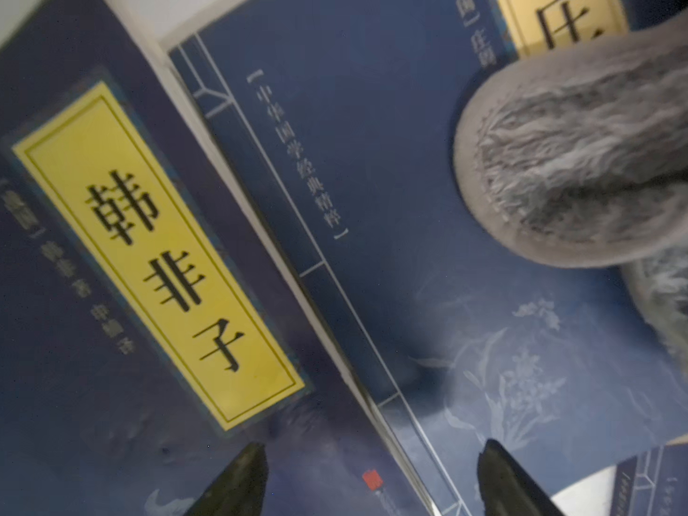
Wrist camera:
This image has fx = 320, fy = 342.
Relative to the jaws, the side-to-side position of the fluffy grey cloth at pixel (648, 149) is 2.7in right.
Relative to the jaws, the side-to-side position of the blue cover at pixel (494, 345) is 1.7in right.
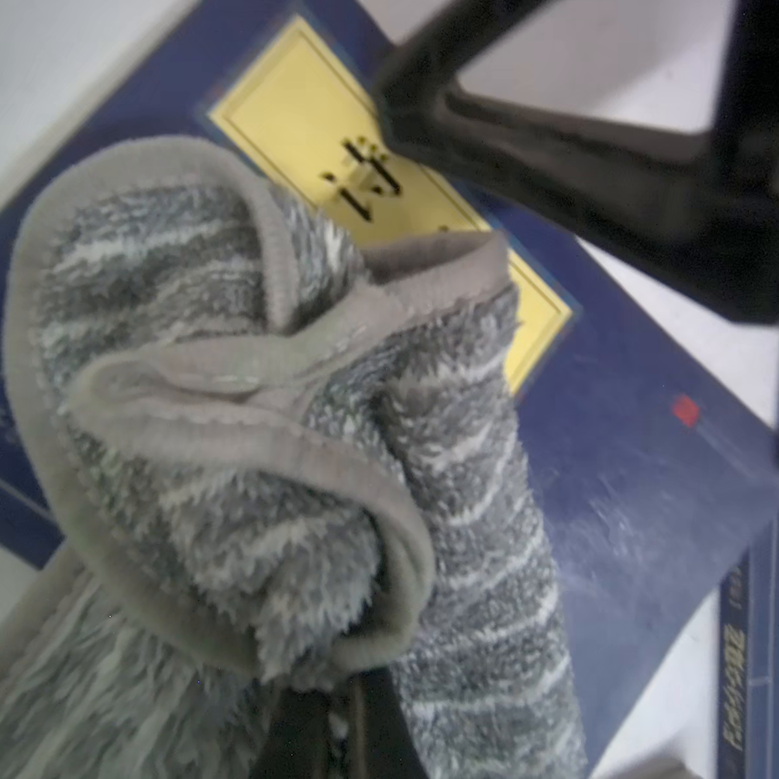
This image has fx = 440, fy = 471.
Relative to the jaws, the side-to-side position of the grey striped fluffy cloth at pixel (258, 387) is 0.6in left.
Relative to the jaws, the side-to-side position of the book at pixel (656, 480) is 3.6in right.
